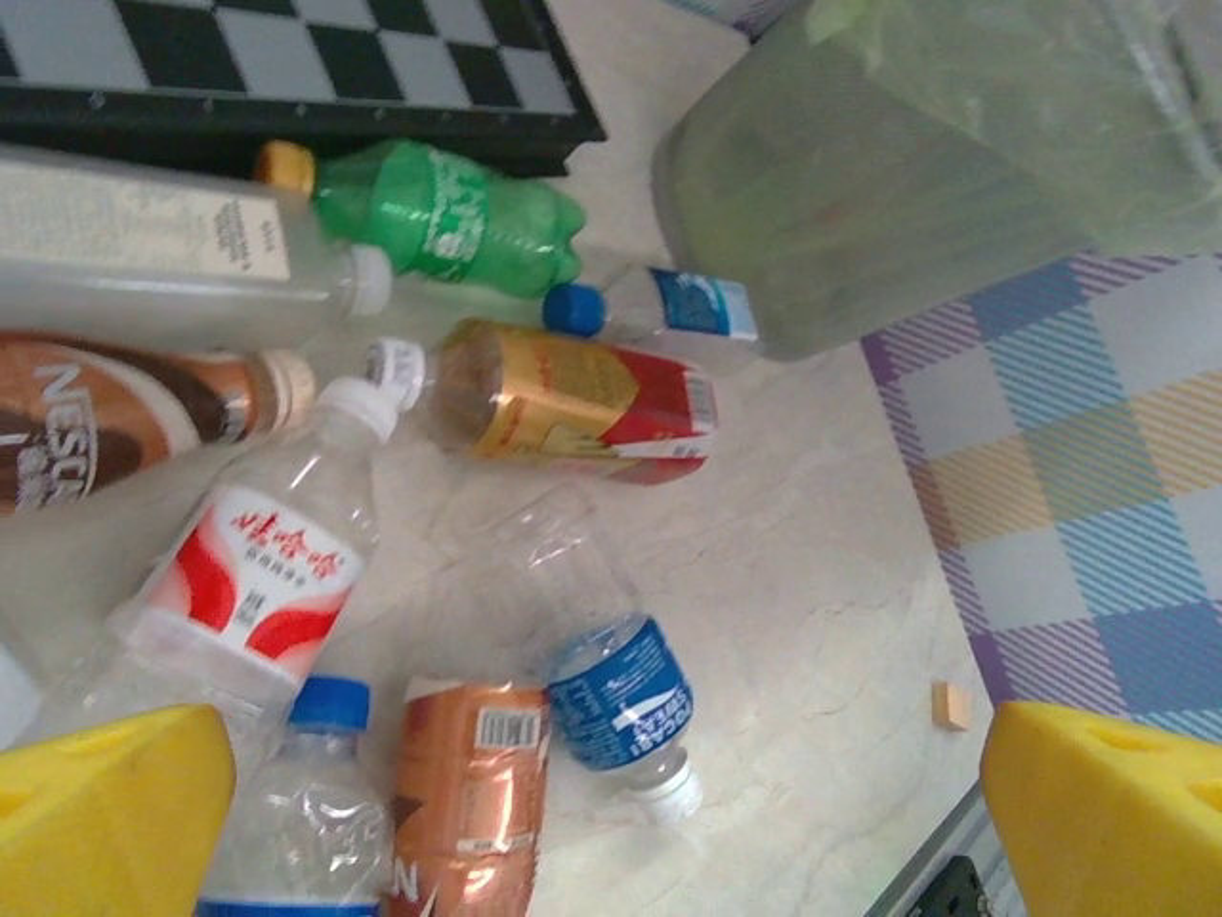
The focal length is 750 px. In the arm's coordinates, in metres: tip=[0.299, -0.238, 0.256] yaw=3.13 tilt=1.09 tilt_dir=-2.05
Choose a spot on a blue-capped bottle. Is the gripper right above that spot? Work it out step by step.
Blue-capped bottle: pixel (690, 316)
Going straight down, the gripper lands at: (158, 800)
Offset right in the image ≈ 0.206 m
Offset up in the image ≈ 0.258 m
Image right, in the arm's axes = (cos(yaw), sin(yaw)) = (cos(3.13), sin(3.13)) = (-1.000, 0.012)
Image up, in the arm's axes = (-sin(yaw), cos(yaw)) = (-0.012, -1.000)
Move = offset right · image right + offset up · image up = 0.206 · (-1.000, 0.012) + 0.258 · (-0.012, -1.000) = (-0.209, -0.256) m
New position = tip + move = (0.299, -0.238) + (-0.209, -0.256) = (0.090, -0.494) m
Distance to move = √((-0.209)² + (-0.256)²) = 0.330 m
Lined up (within 0.02 m)? 0.330 ≥ 0.02, so no
